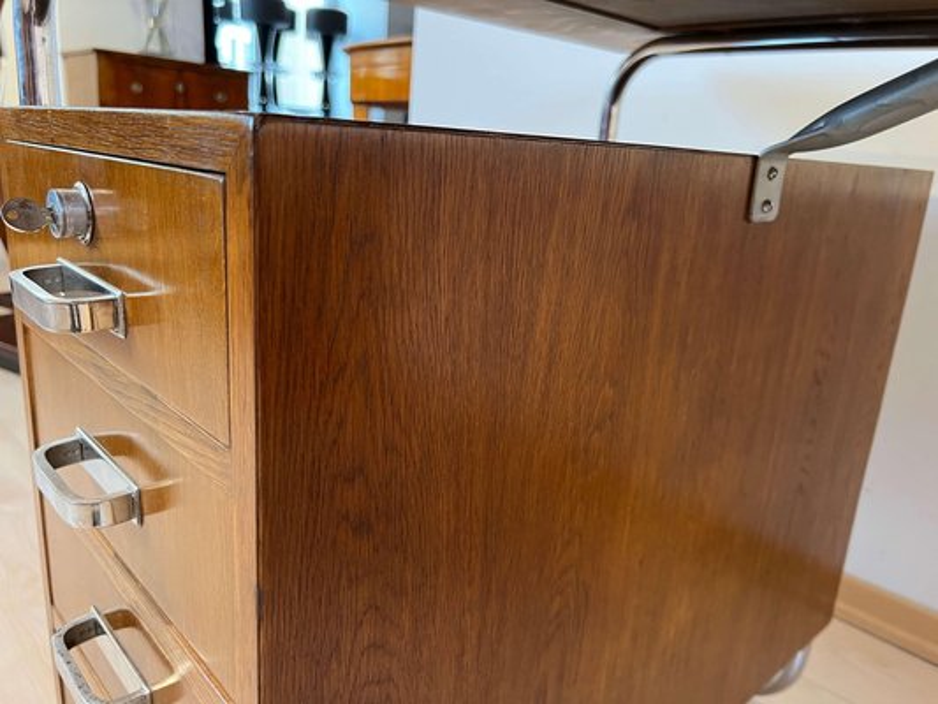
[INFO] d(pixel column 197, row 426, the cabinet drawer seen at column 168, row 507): 3.0 inches
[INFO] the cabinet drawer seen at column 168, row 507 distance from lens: 24.5 inches
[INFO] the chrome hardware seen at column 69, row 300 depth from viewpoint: 23.5 inches
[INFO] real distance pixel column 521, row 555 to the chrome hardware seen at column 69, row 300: 12.1 inches
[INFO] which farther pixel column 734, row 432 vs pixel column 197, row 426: Pixel column 734, row 432
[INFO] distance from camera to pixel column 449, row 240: 22.0 inches
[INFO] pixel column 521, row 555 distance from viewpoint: 26.2 inches
